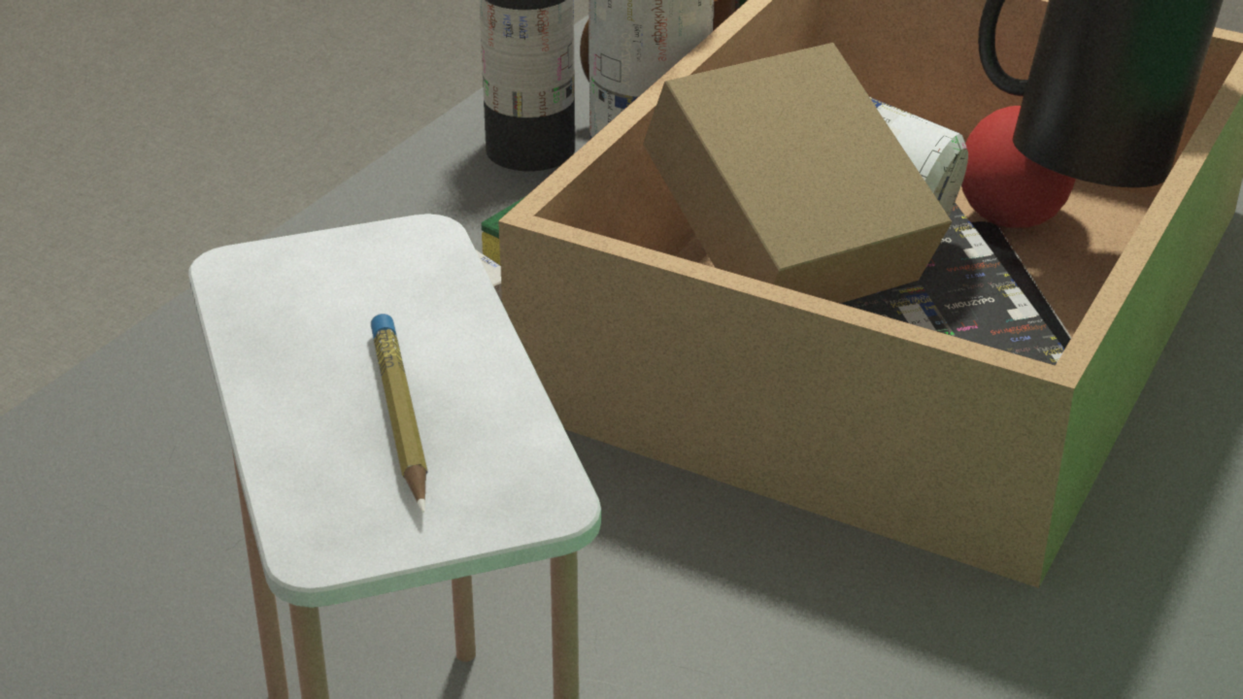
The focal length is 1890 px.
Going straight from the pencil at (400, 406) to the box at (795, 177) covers 37 cm.
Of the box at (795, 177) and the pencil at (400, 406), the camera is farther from the box.
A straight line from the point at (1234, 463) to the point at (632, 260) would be 34 cm long.
